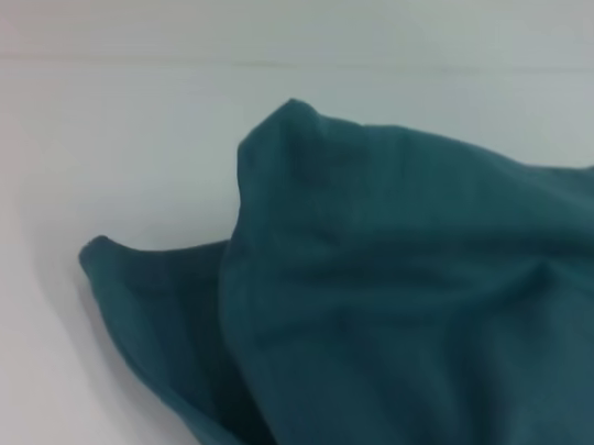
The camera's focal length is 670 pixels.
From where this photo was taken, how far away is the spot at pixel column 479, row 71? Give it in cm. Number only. 54
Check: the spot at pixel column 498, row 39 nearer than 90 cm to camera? Yes
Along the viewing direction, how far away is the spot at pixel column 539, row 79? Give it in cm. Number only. 55
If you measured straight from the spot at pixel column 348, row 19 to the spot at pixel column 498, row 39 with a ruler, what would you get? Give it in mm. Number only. 149
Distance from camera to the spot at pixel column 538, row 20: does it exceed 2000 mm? No
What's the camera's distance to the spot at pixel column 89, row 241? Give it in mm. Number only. 277
